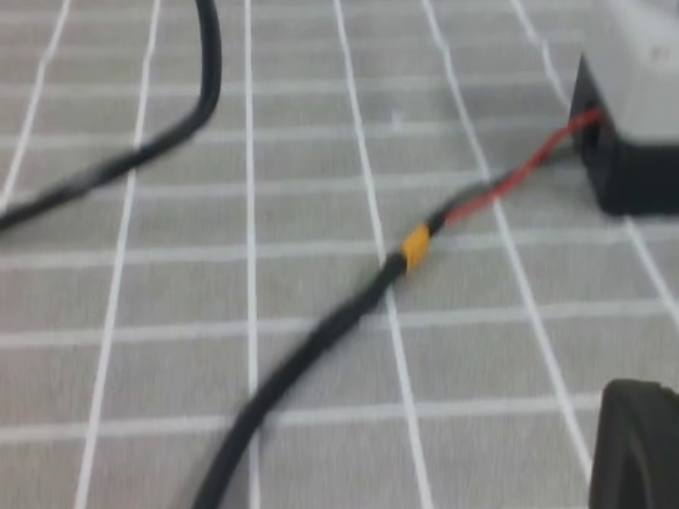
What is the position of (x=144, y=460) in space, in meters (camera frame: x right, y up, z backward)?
(-0.057, -0.061, -0.264)

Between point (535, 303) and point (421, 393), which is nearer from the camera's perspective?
point (421, 393)

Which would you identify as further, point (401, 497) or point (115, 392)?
point (115, 392)

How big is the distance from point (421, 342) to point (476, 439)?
1.66 inches

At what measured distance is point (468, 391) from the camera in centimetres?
28.4

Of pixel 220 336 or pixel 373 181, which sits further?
pixel 373 181

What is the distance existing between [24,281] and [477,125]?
20.1 centimetres

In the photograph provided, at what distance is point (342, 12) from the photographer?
0.48m

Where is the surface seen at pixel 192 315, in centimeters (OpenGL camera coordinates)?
(-5.1, -2.1, -30.9)

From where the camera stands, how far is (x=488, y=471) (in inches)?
10.31

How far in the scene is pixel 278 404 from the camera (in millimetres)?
280

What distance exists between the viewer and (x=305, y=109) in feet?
1.34

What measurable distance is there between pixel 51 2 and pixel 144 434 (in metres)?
0.31

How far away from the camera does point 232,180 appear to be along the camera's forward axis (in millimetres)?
368

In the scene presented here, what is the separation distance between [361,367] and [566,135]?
0.16 m

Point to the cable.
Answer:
[300, 358]

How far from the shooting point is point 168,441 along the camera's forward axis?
0.27m

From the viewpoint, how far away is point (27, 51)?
1.467ft
